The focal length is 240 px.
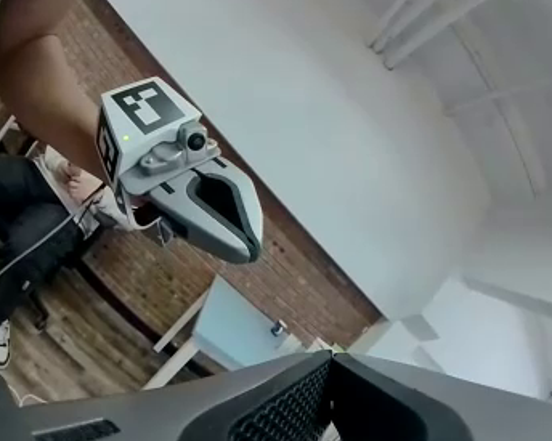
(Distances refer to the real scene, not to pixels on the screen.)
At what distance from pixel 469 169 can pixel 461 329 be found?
5.340 ft

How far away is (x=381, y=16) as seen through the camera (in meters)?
1.557

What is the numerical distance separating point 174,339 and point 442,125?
8.883 ft

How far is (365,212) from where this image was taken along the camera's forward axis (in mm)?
1652

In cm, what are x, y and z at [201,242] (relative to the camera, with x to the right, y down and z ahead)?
(-6.4, 1.9, 20.8)

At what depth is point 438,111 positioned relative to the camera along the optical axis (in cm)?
166.9

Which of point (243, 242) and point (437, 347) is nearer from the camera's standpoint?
point (243, 242)

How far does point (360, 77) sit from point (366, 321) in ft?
6.477

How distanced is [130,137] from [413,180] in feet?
6.285

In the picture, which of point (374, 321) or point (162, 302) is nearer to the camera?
point (162, 302)

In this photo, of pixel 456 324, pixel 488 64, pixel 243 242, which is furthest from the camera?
pixel 456 324

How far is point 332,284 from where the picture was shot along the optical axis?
1797 mm

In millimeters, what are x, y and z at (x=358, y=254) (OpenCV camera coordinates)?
(591, 244, 1665)

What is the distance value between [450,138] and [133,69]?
253.5 cm

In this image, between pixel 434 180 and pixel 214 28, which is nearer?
pixel 214 28

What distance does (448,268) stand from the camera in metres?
1.647

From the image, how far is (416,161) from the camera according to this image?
1.675 m

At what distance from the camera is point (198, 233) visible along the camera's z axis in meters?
0.204

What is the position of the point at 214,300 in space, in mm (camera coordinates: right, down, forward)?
(-337, 419, 1267)

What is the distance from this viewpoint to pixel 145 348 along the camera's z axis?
1530 mm

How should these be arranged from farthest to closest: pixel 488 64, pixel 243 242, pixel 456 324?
1. pixel 456 324
2. pixel 488 64
3. pixel 243 242

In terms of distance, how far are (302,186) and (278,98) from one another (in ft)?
1.994

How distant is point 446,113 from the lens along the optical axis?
1.638 meters
